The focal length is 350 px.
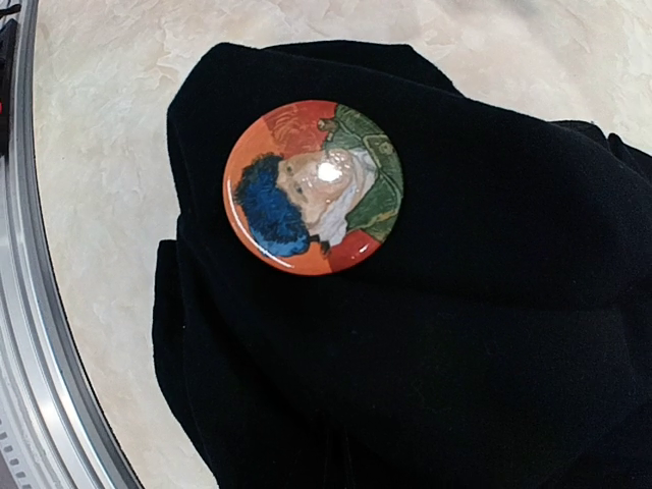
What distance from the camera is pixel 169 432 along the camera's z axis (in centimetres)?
14.2

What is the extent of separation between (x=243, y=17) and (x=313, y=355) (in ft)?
0.609

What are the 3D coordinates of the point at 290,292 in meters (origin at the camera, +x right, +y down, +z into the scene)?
(-0.010, 0.012, 0.088)

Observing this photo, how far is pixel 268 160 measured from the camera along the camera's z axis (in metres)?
0.080

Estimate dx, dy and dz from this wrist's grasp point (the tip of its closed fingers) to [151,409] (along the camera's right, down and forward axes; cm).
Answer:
(-9.0, 2.9, 5.2)

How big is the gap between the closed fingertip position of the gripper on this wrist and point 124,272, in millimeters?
128

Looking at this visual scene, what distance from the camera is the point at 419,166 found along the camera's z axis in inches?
3.33

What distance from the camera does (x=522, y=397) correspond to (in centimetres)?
8.1

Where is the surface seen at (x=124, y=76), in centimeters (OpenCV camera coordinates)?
(-12.8, -10.5, 17.4)

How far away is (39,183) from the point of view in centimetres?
17.4

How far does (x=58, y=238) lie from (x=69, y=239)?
0.012 m

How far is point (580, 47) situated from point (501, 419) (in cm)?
20.2

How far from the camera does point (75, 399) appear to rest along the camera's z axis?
151mm

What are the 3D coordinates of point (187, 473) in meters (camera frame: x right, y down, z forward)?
(-0.071, 0.115, 0.139)

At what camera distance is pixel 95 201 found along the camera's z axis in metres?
0.164

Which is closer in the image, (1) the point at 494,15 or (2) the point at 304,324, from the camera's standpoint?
(2) the point at 304,324

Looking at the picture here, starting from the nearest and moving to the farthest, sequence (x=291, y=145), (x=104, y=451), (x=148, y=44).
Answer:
(x=291, y=145) < (x=104, y=451) < (x=148, y=44)

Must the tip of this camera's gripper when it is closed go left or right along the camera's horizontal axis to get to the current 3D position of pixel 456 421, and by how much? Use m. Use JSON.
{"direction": "right", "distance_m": 0.033}

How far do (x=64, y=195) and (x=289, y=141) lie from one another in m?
0.176

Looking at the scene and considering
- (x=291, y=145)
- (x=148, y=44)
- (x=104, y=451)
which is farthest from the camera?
(x=148, y=44)

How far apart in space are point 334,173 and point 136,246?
12.6cm

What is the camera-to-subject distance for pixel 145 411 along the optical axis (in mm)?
145

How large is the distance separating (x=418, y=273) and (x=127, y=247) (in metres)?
0.145

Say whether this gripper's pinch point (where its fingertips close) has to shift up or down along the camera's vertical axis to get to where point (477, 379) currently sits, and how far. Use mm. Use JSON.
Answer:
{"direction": "up", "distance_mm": 17}

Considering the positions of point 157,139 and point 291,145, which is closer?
point 291,145

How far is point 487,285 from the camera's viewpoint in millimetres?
83

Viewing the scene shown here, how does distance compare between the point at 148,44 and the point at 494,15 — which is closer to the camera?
the point at 494,15
